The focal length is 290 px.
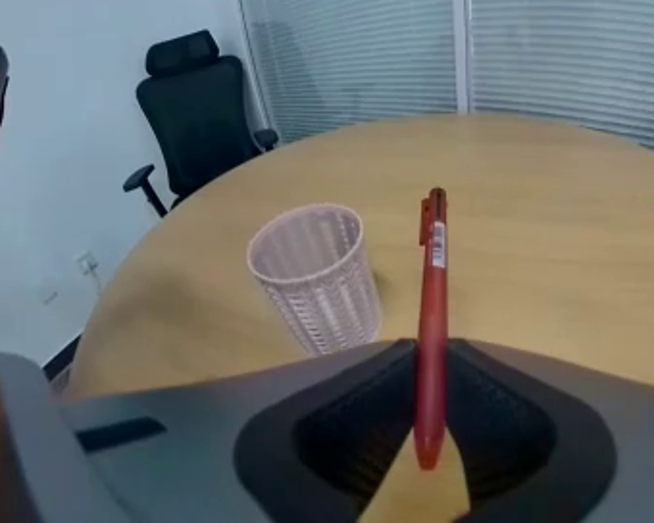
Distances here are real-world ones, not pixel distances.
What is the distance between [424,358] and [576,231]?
28.8 centimetres

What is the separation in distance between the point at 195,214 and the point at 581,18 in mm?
911

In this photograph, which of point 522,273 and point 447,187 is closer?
point 522,273

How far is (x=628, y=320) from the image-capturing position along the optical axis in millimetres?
165

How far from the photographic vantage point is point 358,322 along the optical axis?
8.97 inches

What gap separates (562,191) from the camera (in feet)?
1.016

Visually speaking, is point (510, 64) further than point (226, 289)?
Yes

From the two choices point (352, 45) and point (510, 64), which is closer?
point (510, 64)

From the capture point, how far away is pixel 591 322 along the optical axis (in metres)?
0.182

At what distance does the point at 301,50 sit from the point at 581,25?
3.322ft

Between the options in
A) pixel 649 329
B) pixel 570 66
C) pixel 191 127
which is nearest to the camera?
pixel 649 329

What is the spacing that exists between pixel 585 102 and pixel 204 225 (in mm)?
860

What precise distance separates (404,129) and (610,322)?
0.600m

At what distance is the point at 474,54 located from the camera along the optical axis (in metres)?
0.570

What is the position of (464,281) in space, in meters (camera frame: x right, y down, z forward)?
(0.130, 0.024, 0.263)

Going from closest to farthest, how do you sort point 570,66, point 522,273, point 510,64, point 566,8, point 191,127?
point 522,273
point 566,8
point 570,66
point 510,64
point 191,127

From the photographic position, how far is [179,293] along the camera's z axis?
376 millimetres

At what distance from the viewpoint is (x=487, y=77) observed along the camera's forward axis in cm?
58.5

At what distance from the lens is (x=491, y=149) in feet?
1.494

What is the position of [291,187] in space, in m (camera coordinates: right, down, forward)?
(-0.066, -0.128, 0.523)

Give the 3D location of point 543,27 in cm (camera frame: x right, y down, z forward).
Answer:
(46.8, -53.7, 39.9)

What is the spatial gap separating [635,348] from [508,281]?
130 mm

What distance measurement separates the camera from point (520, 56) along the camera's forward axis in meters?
0.486
